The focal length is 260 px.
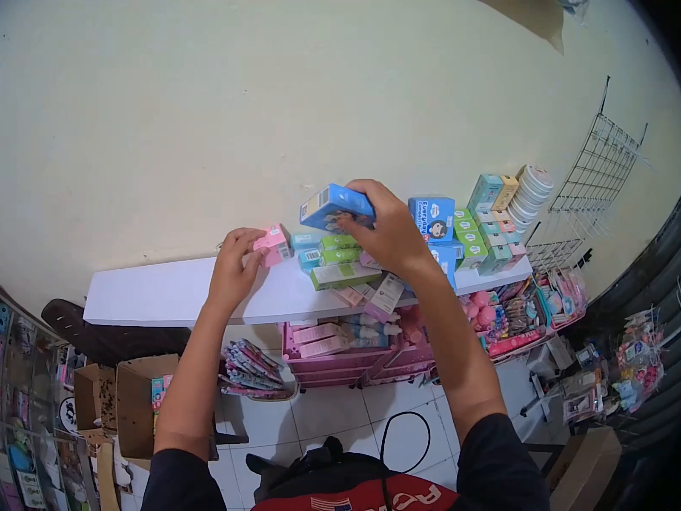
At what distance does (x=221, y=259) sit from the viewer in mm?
397

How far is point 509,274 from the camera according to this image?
537mm

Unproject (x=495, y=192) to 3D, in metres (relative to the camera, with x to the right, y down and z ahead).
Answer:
(0.327, -0.128, 0.467)

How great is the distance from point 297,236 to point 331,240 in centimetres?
9.1

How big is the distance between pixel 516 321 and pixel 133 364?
1.49 meters

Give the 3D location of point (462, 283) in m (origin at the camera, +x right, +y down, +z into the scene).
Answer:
(0.269, 0.062, 0.530)

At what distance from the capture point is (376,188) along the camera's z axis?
0.31 m

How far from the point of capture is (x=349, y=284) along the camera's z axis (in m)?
0.48

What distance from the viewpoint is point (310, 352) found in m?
0.60

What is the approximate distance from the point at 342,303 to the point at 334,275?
10.4cm

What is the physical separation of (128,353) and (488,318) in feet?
4.24

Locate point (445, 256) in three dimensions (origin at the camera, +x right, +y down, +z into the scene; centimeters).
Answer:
(19.0, 0.2, 44.6)

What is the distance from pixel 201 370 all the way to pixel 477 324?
0.71 m

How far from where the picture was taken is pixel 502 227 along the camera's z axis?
1.619 feet

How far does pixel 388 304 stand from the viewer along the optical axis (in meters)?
0.42

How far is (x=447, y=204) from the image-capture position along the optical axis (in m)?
0.47

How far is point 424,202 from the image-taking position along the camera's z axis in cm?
46.5
